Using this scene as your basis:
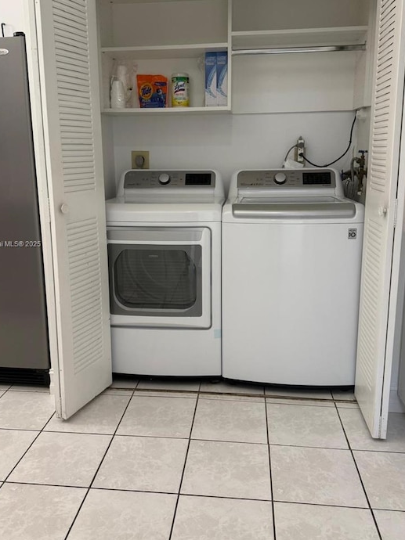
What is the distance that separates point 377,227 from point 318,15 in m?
1.42

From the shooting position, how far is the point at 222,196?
2706 mm

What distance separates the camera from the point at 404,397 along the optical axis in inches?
85.9

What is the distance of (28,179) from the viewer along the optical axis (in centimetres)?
222

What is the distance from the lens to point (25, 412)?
7.56 feet

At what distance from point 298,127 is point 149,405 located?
1774 millimetres

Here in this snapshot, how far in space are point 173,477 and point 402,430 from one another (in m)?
1.03

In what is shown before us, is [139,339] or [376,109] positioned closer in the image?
[376,109]

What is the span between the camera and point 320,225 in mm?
2191

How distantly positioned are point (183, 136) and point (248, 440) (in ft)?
5.80

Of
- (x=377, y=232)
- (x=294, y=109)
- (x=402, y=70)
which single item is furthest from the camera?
(x=294, y=109)

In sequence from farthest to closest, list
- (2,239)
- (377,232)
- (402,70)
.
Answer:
(2,239) → (377,232) → (402,70)

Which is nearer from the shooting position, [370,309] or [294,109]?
[370,309]

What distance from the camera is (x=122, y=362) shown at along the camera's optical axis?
252 cm

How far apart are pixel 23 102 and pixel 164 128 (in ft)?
3.12

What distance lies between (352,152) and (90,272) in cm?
165

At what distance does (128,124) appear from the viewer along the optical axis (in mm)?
2874

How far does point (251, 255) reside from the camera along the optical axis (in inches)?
89.5

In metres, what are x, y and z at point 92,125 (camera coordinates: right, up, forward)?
(-0.51, 0.67, 2.15)

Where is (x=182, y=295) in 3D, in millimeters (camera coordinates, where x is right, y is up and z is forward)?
(-100, -128, 2423)

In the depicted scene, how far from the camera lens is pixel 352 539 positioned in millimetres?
1565

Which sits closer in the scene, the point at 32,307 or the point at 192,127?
the point at 32,307

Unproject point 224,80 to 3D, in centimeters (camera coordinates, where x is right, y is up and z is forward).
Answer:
(12, 104, 254)
